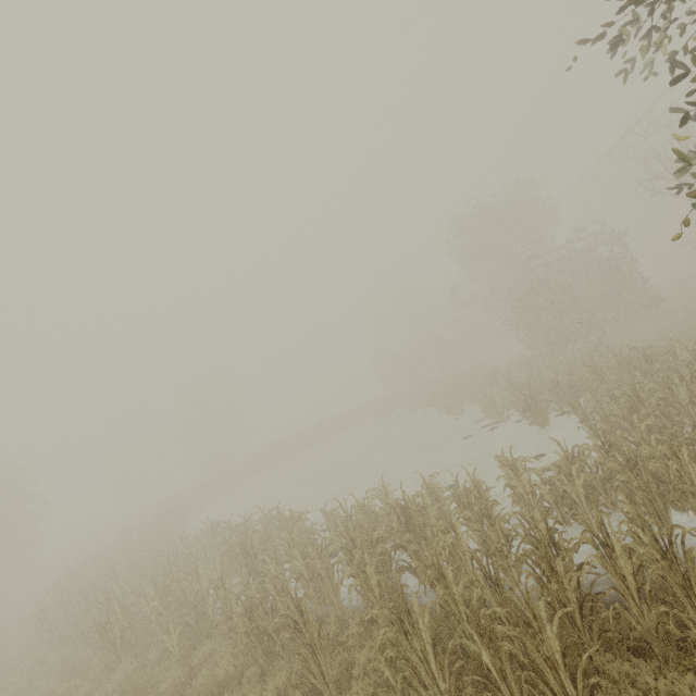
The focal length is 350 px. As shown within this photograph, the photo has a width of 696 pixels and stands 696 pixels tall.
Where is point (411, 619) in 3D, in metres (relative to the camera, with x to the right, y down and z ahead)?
(0.87, 3.73, 4.79)

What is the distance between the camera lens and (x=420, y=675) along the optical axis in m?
4.66

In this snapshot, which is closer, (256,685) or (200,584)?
(256,685)

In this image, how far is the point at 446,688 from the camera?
15.4 feet

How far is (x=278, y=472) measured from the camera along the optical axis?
31047mm

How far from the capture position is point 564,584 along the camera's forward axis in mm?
4500

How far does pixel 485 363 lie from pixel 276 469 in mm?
21059

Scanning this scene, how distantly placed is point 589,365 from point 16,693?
2140 centimetres

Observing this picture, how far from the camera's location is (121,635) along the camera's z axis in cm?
954

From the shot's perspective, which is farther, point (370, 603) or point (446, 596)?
point (370, 603)

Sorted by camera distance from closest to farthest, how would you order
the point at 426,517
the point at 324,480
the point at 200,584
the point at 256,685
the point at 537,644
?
the point at 537,644 → the point at 256,685 → the point at 426,517 → the point at 200,584 → the point at 324,480

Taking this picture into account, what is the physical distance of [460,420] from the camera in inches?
839

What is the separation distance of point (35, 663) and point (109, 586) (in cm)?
267

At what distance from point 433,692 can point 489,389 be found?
15.7 metres

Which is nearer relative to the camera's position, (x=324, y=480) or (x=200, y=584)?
(x=200, y=584)

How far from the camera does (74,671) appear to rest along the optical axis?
9.97 meters

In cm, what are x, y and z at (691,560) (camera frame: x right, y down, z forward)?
(400, 248, 406)

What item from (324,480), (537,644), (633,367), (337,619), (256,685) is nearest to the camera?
(537,644)

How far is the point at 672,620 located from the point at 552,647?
5.25 ft
